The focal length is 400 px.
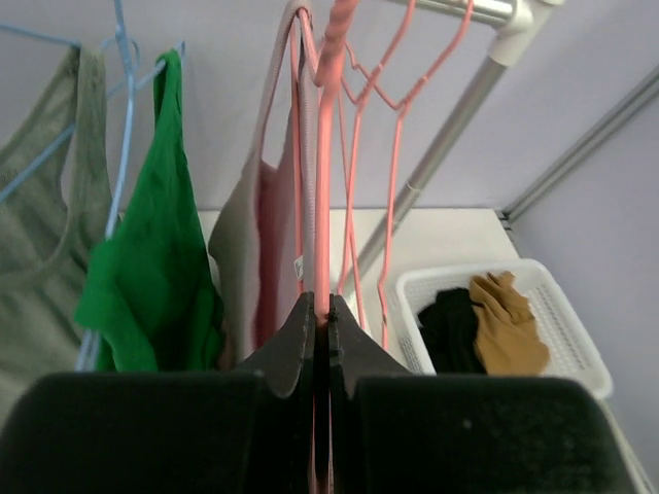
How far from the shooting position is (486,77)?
1.095 ft

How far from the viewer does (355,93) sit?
0.576 m

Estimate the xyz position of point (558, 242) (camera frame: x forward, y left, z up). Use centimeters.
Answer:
(91.8, -52.5, 1.9)

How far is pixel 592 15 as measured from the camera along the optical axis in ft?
1.871

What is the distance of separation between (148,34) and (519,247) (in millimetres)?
903

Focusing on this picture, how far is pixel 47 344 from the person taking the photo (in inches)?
15.28

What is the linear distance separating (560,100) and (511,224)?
379 millimetres

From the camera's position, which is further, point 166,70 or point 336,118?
point 336,118

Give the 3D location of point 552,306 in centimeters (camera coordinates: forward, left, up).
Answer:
(75.9, -42.2, -10.6)

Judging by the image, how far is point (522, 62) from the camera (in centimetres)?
61.1

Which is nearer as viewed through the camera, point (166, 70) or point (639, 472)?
point (166, 70)

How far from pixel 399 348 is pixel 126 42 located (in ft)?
1.917

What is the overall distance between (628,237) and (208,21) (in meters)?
0.829

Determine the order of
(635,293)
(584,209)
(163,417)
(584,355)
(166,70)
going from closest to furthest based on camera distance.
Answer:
(163,417)
(166,70)
(584,355)
(635,293)
(584,209)

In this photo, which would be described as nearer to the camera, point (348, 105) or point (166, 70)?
point (166, 70)

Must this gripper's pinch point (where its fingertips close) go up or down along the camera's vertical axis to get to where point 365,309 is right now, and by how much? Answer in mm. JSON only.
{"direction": "down", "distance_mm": 86}

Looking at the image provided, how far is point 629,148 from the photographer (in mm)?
769

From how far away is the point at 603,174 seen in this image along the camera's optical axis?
0.816 meters

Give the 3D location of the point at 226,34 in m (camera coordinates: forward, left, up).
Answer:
(0.456, 0.120, 0.248)

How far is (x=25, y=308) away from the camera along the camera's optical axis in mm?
347

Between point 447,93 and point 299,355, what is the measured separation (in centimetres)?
63.2

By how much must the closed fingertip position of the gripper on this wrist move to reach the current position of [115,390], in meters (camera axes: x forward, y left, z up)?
(-0.116, 0.016, 0.008)

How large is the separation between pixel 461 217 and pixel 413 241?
0.563 ft

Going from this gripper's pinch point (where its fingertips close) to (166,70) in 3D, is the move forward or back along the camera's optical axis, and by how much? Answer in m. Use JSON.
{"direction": "forward", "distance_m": 0.168}

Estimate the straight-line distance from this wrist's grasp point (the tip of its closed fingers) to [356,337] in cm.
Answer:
5.1

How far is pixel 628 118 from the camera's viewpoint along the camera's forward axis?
2.513 feet

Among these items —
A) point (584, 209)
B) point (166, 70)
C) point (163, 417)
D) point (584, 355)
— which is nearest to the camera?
point (163, 417)
